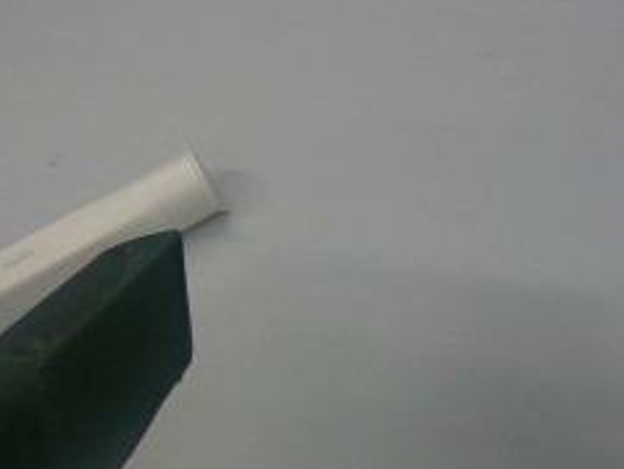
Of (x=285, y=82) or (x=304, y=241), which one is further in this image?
(x=285, y=82)

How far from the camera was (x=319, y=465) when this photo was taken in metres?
0.162

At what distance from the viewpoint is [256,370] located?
183 millimetres

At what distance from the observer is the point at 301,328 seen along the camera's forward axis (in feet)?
0.615

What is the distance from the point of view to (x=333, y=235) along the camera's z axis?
0.205m

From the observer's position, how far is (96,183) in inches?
9.74

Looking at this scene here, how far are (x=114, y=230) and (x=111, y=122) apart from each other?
0.277 feet

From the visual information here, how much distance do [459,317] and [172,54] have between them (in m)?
0.197

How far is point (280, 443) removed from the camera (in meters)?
0.168

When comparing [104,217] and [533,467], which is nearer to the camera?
[533,467]

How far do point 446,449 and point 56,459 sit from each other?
0.116m

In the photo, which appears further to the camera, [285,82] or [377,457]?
[285,82]

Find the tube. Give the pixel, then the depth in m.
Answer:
[88, 235], 0.204 m

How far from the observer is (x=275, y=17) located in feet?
0.947

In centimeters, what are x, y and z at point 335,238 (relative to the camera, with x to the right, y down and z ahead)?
(0.9, 0.1, 20.4)

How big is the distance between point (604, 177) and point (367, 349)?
4.08 inches

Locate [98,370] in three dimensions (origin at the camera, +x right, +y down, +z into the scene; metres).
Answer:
(-0.026, 0.016, 0.073)

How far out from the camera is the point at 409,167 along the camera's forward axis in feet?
0.704
